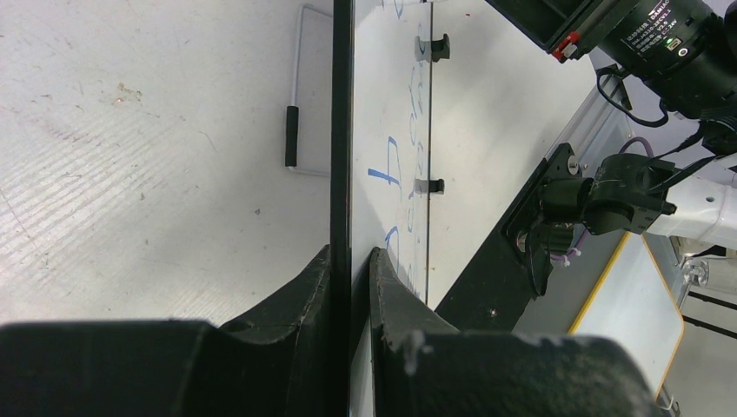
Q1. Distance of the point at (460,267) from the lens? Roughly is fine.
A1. 459mm

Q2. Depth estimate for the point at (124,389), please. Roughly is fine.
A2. 31mm

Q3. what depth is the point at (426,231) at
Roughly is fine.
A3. 416mm

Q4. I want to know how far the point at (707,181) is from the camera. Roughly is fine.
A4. 398mm

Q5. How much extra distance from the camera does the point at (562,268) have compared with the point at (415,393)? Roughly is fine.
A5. 547mm

